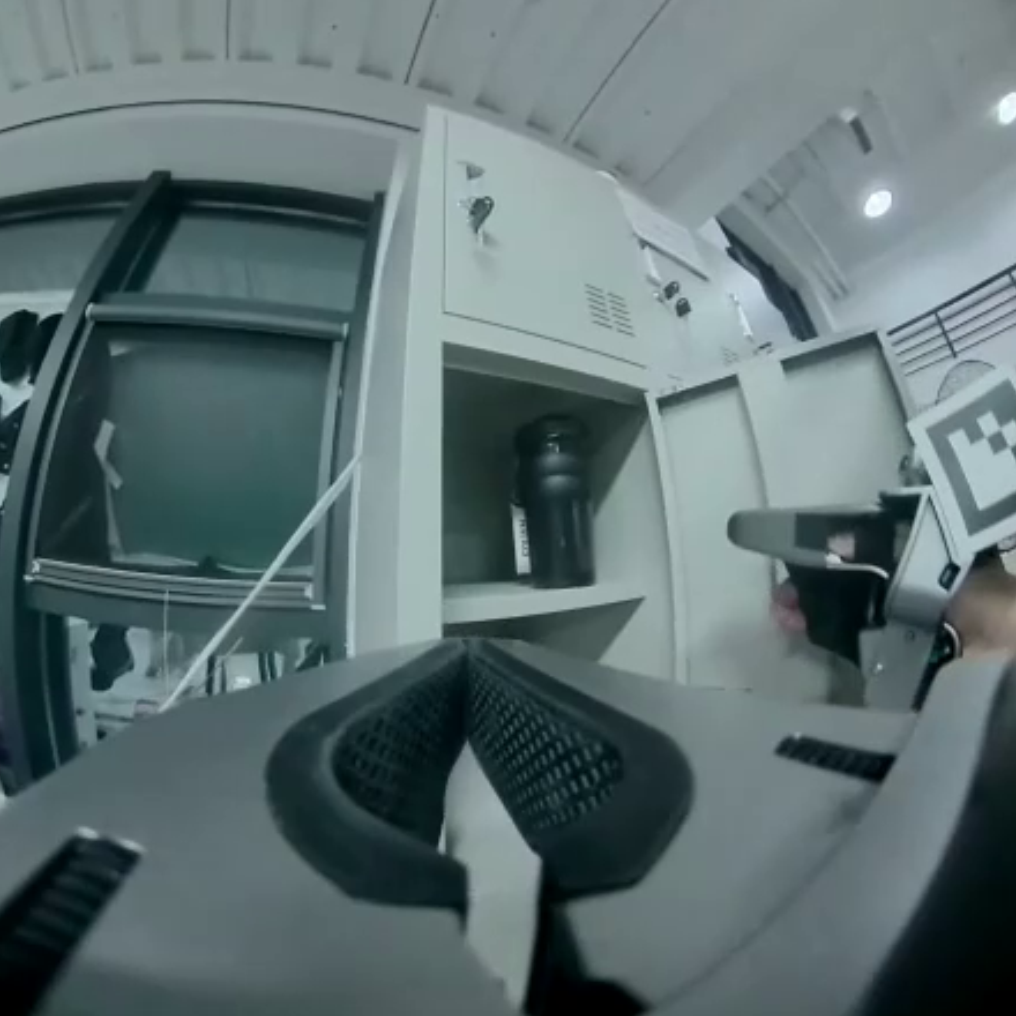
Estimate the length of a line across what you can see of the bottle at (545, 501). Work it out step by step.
Physical span ≈ 8.0 cm
Edge pixels: (518, 503), (590, 499)
Span in the image = √((590 − 518)² + (503 − 499)²) = 72 px
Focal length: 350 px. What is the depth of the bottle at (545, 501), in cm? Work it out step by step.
Distance = focal length × physical span ÷ span in the image = 350 × 8.0 ÷ 72 = 38.9 cm
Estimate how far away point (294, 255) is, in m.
1.25
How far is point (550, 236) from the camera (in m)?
0.40
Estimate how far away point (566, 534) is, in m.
0.37
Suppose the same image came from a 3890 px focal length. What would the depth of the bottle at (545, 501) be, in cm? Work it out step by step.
Distance = focal length × physical span ÷ span in the image = 3890 × 8.0 ÷ 72 = 432.2 cm
